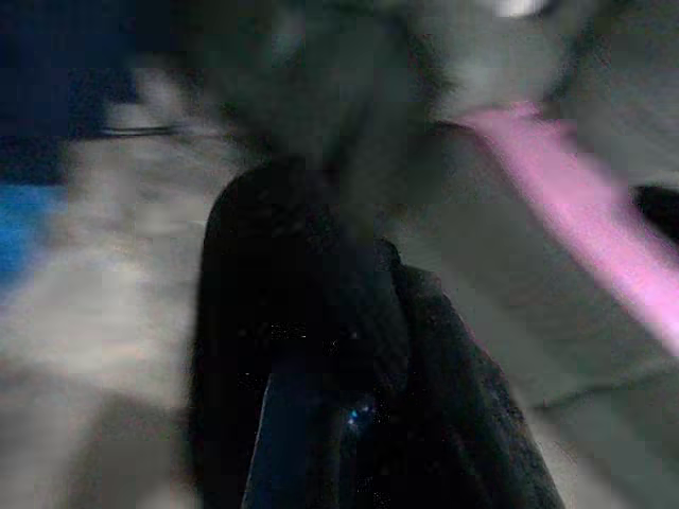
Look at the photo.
**Question:** I'd like the distance from the camera to pixel (543, 357).
[A] 86 cm
[B] 189 cm
**Answer:** A

**Question:** Looking at this photo, is pixel (638, 153) or pixel (438, 327) farther from where the picture was taken?
[A] pixel (438, 327)
[B] pixel (638, 153)
**Answer:** B

**Question:** For this image, is the camera closer to pixel (36, 311) or not, when compared with pixel (588, 27)?
[A] No
[B] Yes
**Answer:** B

**Question:** how far apart pixel (438, 327) and pixel (543, 357)
[A] 91 cm
[B] 154 cm
[C] 54 cm
**Answer:** A

**Question:** Depth estimate for pixel (557, 148), please.
[A] 49 cm
[B] 18 cm
[C] 82 cm
[D] 29 cm
**Answer:** C

**Question:** Say the depth of pixel (340, 65).
[A] 50 cm
[B] 94 cm
**Answer:** B

**Question:** Say how far pixel (557, 148) is from pixel (340, 65).
[A] 72 cm
[B] 48 cm
**Answer:** B

